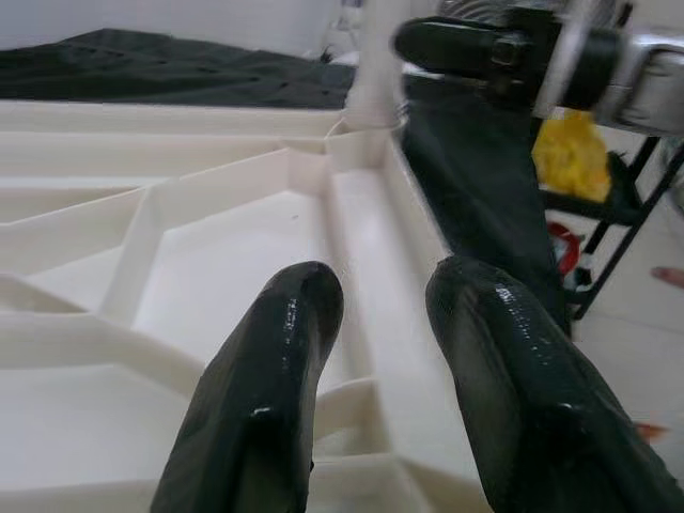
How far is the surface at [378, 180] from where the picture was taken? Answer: 11.6 inches
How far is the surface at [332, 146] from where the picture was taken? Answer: 11.5 inches
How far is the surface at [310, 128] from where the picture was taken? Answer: 11.7 inches
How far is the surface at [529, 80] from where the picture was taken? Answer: 9.5 inches
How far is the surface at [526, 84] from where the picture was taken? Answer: 9.6 inches
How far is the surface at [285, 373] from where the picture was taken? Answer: 2.4 inches
